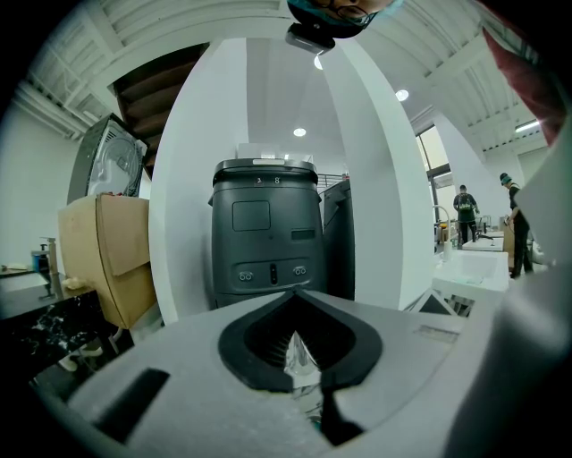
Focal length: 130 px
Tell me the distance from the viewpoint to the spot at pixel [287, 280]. 55.1 cm
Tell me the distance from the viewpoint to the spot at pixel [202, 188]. 71.4 cm
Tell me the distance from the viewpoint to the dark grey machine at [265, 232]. 54.5 cm
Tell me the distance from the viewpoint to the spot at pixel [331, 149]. 572.1 cm
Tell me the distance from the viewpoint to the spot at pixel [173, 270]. 43.1 cm
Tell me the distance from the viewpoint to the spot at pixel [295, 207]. 58.3 cm
